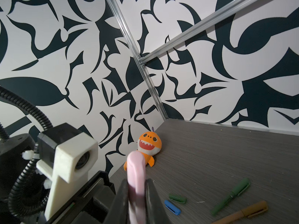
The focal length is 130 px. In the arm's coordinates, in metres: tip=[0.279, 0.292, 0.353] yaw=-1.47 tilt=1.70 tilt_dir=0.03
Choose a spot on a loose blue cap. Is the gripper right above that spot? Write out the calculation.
Loose blue cap: at (172, 207)
Where the gripper would land: (135, 184)
Offset right in the picture ≈ -0.041 m, ignoring height (the point only appears right of the landing spot because of the viewpoint)
Offset up in the picture ≈ 0.207 m, ignoring height (the point only appears below the landing spot because of the viewpoint)
Picture right, in the arm's axes = (cos(yaw), sin(yaw)) = (cos(-1.47), sin(-1.47)) = (0.101, -0.995)
Picture up, in the arm's axes = (-sin(yaw), cos(yaw)) = (0.995, 0.101)
Move = offset right × picture right + offset up × picture up = -0.041 × (0.101, -0.995) + 0.207 × (0.995, 0.101) = (0.202, 0.062) m
Target = tip + move = (0.279, 0.292) + (0.202, 0.062) = (0.481, 0.354) m
Distance to move = √(0.202² + 0.062²) = 0.211 m
Lined up (within 0.02 m)? 0.211 ≥ 0.02, so no
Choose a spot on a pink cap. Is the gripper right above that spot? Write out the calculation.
Pink cap: at (135, 168)
Where the gripper would land: (135, 184)
Offset right in the picture ≈ 0.009 m
Offset up in the picture ≈ -0.006 m, ignoring height (the point only appears above the landing spot because of the viewpoint)
Picture right, in the arm's axes = (cos(yaw), sin(yaw)) = (cos(-1.47), sin(-1.47)) = (0.101, -0.995)
Picture up, in the arm's axes = (-sin(yaw), cos(yaw)) = (0.995, 0.101)
Move = offset right × picture right + offset up × picture up = 0.009 × (0.101, -0.995) + (-0.006) × (0.995, 0.101) = (-0.005, -0.010) m
Target = tip + move = (0.279, 0.292) + (-0.005, -0.010) = (0.274, 0.282) m
Distance to move = √((-0.005)² + (-0.010)²) = 0.011 m
Lined up (within 0.02 m)? 0.011 < 0.02, so yes
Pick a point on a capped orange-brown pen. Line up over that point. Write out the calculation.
Capped orange-brown pen: at (243, 213)
Where the gripper would land: (135, 184)
Offset right in the picture ≈ 0.121 m
Offset up in the picture ≈ 0.136 m, ignoring height (the point only appears below the landing spot because of the viewpoint)
Picture right, in the arm's axes = (cos(yaw), sin(yaw)) = (cos(-1.47), sin(-1.47)) = (0.101, -0.995)
Picture up, in the arm's axes = (-sin(yaw), cos(yaw)) = (0.995, 0.101)
Move = offset right × picture right + offset up × picture up = 0.121 × (0.101, -0.995) + 0.136 × (0.995, 0.101) = (0.148, -0.107) m
Target = tip + move = (0.279, 0.292) + (0.148, -0.107) = (0.427, 0.185) m
Distance to move = √(0.148² + (-0.107)²) = 0.183 m
Lined up before the move (within 0.02 m)? 0.183 ≥ 0.02, so no
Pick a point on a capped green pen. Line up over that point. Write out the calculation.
Capped green pen: at (231, 195)
Where the gripper would land: (135, 184)
Offset right in the picture ≈ 0.124 m
Offset up in the picture ≈ 0.179 m, ignoring height (the point only appears below the landing spot because of the viewpoint)
Picture right, in the arm's axes = (cos(yaw), sin(yaw)) = (cos(-1.47), sin(-1.47)) = (0.101, -0.995)
Picture up, in the arm's axes = (-sin(yaw), cos(yaw)) = (0.995, 0.101)
Move = offset right × picture right + offset up × picture up = 0.124 × (0.101, -0.995) + 0.179 × (0.995, 0.101) = (0.191, -0.105) m
Target = tip + move = (0.279, 0.292) + (0.191, -0.105) = (0.470, 0.187) m
Distance to move = √(0.191² + (-0.105)²) = 0.218 m
Lined up before the move (within 0.02 m)? 0.218 ≥ 0.02, so no
